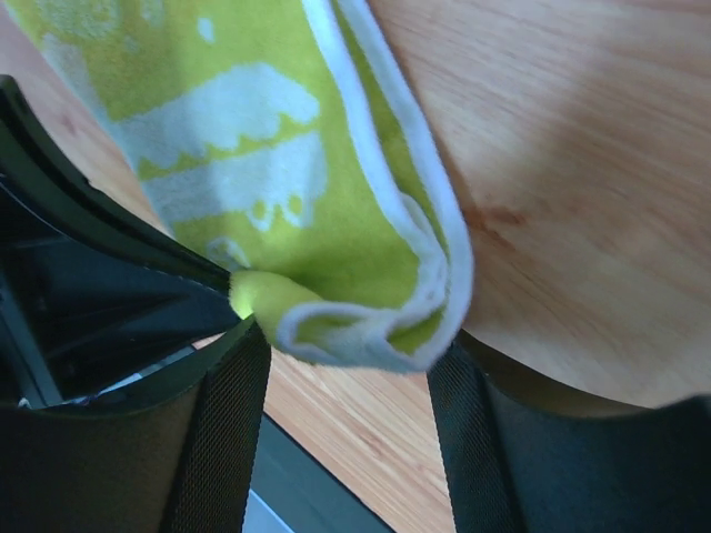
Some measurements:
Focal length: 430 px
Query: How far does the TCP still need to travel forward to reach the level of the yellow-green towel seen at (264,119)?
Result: 4.4 cm.
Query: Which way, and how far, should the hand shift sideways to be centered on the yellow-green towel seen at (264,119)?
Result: Left: 2.7 cm.
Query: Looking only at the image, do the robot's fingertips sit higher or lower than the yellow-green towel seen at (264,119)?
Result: Lower.
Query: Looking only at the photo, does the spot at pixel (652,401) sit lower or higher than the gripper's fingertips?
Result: Lower.
